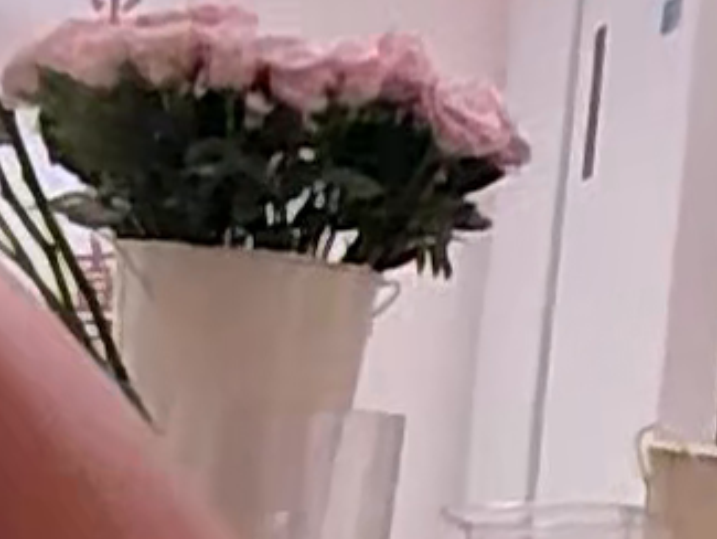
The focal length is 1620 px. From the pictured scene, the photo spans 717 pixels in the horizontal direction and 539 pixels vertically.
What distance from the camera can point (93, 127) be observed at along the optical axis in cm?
109.3

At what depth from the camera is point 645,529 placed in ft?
3.62

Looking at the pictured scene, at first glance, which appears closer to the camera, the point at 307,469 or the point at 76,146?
the point at 307,469

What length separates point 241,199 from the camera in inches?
43.50

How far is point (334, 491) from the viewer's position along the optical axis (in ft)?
3.28

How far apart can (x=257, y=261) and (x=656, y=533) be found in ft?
1.08

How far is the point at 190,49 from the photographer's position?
1056mm

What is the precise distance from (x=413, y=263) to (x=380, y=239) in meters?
0.03

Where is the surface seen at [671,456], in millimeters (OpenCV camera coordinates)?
(208, 124, 1084)

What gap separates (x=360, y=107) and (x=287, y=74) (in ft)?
0.17

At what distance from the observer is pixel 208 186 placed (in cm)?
109.6

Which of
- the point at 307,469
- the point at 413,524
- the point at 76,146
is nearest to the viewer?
the point at 307,469

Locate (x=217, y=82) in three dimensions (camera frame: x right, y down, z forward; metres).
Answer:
(-0.094, -0.123, 1.085)

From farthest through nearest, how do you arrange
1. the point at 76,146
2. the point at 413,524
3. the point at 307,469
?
the point at 413,524, the point at 76,146, the point at 307,469

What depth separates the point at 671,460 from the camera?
1.08 metres

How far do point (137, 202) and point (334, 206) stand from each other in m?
0.14

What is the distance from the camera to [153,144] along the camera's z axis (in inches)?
42.24

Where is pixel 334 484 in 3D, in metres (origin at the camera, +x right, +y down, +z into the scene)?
(-0.015, 0.133, 0.995)

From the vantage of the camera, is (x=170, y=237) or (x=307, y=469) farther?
(x=170, y=237)

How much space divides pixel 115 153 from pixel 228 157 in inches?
3.87

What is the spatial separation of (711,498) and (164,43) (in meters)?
0.47

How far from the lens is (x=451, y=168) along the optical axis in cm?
113.2

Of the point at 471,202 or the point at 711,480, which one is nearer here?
the point at 711,480
